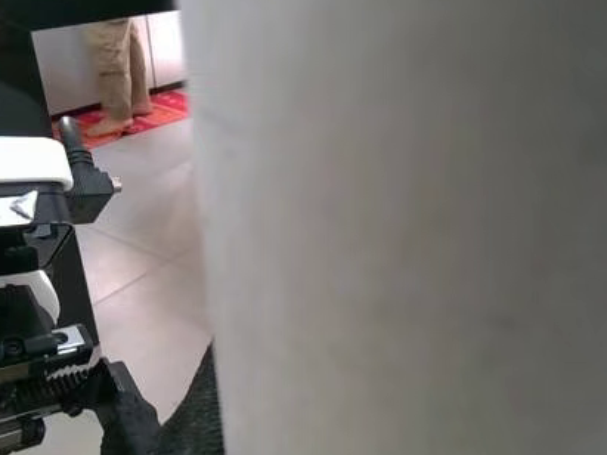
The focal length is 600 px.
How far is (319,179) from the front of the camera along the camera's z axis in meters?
0.048

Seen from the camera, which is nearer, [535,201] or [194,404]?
[535,201]

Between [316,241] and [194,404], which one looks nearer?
[316,241]

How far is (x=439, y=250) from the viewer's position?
0.154 ft

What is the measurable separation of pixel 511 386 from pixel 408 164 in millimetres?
21

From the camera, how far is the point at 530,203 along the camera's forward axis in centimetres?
4.3

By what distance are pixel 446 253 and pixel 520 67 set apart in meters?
0.015

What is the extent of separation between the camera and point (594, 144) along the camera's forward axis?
0.042 m

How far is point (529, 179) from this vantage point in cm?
4.3

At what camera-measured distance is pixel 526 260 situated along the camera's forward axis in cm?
4.4

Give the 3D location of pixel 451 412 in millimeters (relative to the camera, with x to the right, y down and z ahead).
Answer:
(13, 16, 51)

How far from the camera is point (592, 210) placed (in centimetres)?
4.2

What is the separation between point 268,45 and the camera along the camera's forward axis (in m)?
0.047

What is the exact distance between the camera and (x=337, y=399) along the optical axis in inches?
2.04

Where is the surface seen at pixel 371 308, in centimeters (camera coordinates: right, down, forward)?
(0.6, 0.7, 5.0)

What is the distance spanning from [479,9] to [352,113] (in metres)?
0.011

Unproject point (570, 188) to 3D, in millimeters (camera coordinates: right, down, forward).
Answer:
(19, -3, 42)

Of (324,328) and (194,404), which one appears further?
(194,404)
